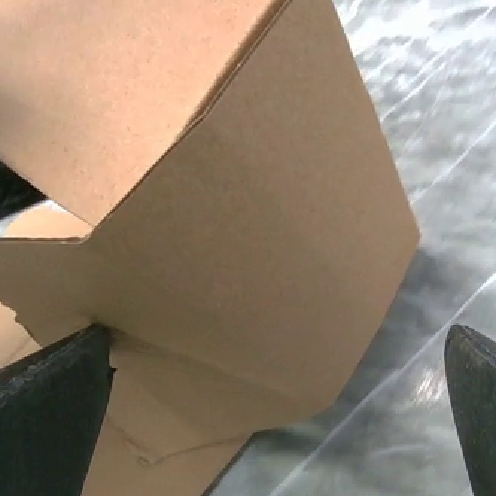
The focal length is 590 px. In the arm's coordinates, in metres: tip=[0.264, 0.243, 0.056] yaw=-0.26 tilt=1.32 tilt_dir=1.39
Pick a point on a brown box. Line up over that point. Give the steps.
Brown box: at (167, 84)
Spot straight below the gripper: (274, 340)
Offset right in the image ≈ 0.004 m
Offset up in the image ≈ 0.029 m
Image right, in the arm's axes = (cos(yaw), sin(yaw)) = (cos(-0.26), sin(-0.26)) = (0.966, -0.257)
Image up, in the arm's axes = (-sin(yaw), cos(yaw)) = (0.257, 0.966)
Move = offset right * image right + offset up * image up = 0.004 * (0.966, -0.257) + 0.029 * (0.257, 0.966) = (0.011, 0.027) m
Target = tip + move = (0.264, 0.243) + (0.011, 0.027) = (0.275, 0.270) m
Distance to move = sqrt(0.011^2 + 0.027^2) = 0.029 m
Already lined up (within 0.02 m)? 0.029 >= 0.02, so no
